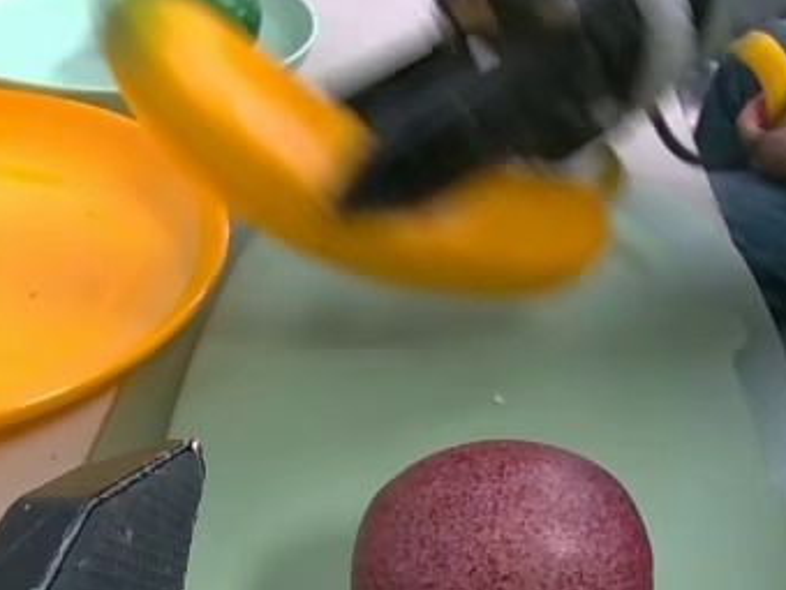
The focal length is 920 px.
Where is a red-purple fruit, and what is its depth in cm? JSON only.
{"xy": [502, 577], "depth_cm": 16.8}
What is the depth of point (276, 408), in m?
0.261
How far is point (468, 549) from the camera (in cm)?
16.9
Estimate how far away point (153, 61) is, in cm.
22.0
